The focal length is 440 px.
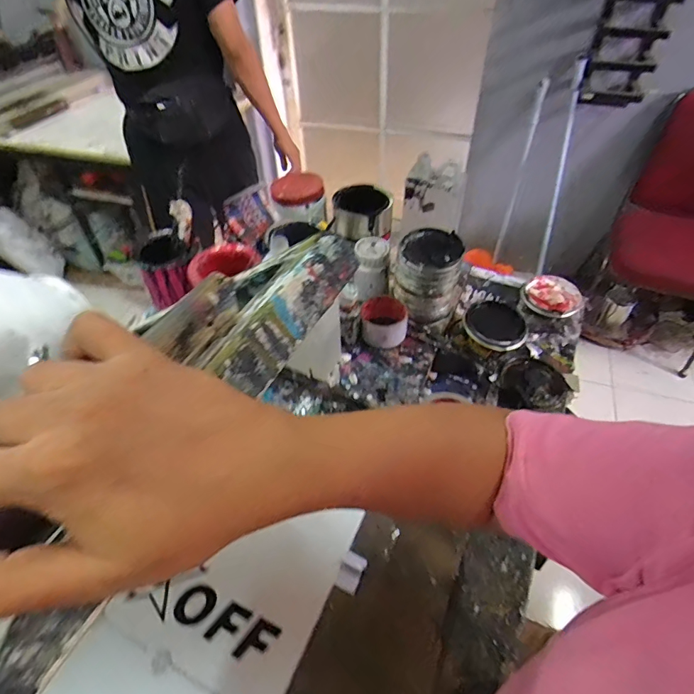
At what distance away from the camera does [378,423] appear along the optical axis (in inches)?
10.71

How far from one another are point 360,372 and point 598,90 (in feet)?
4.649

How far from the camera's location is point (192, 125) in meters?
1.180

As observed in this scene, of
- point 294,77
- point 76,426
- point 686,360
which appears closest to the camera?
point 76,426

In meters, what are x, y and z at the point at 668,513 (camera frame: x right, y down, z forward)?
(0.177, 0.092, 0.243)

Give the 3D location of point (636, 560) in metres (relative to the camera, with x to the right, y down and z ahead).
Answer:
(0.168, 0.124, 0.255)

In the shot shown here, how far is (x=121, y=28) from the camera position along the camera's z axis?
108.2cm

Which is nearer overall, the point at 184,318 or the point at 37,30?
the point at 184,318

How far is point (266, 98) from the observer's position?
4.173 feet

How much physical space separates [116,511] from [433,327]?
643 millimetres

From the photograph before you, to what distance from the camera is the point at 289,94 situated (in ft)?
6.762

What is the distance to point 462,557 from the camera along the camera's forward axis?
0.527 meters

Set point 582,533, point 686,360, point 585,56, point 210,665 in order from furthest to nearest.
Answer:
1. point 686,360
2. point 585,56
3. point 210,665
4. point 582,533

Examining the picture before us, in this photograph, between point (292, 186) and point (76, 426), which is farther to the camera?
point (292, 186)

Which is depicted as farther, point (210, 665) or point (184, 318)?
point (210, 665)

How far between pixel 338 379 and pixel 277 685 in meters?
0.389

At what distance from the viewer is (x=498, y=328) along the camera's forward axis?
29.36 inches

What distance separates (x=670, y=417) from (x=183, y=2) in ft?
7.076

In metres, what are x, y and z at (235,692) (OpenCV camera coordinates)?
(-0.114, 0.351, 0.448)

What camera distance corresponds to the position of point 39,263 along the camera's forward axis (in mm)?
2252

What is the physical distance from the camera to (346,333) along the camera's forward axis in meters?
0.706

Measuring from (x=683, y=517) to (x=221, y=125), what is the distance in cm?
135.3

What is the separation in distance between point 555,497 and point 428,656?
0.290 metres
